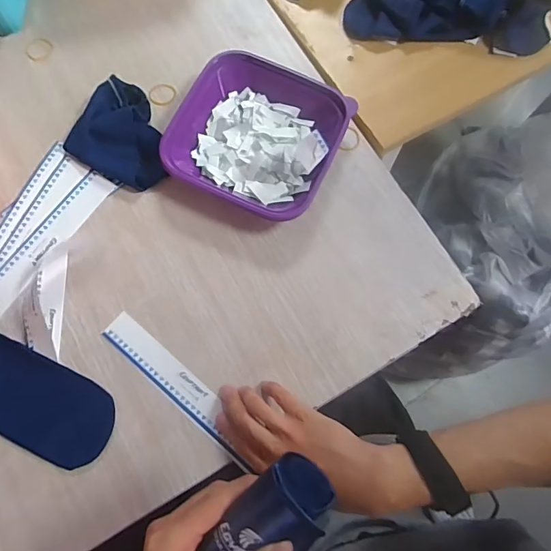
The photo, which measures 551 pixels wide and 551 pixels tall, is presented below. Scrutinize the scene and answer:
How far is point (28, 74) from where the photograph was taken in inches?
21.81

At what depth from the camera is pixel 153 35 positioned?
57.5 cm

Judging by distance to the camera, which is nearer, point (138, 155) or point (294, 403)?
point (294, 403)

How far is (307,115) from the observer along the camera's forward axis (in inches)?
21.19

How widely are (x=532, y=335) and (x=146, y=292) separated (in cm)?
79.5

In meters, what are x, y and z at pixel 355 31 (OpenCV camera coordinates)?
(0.110, -0.336, 0.596)

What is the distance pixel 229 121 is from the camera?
1.714 ft

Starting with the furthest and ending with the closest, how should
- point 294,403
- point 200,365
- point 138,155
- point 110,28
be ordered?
point 110,28, point 138,155, point 200,365, point 294,403

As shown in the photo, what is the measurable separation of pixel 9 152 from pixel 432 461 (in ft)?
1.864

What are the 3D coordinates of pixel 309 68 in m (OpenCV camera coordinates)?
(0.045, -0.274, 0.573)

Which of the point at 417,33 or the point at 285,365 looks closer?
the point at 285,365

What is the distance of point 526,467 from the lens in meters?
0.354

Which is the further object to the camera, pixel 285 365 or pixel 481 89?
pixel 481 89

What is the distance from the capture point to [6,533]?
0.411 metres

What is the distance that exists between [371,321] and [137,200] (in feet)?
1.002

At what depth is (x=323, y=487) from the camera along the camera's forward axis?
0.930 feet

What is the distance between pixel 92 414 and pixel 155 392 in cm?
6.5

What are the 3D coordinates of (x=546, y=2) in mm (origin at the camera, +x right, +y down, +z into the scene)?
(354, -357, 566)

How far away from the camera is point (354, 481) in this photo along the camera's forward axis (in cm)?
35.7

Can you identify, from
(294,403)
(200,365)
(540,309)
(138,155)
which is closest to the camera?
(294,403)

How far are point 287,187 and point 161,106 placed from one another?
19.6cm

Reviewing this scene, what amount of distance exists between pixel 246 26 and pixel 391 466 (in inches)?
22.30

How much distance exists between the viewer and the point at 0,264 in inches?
18.84
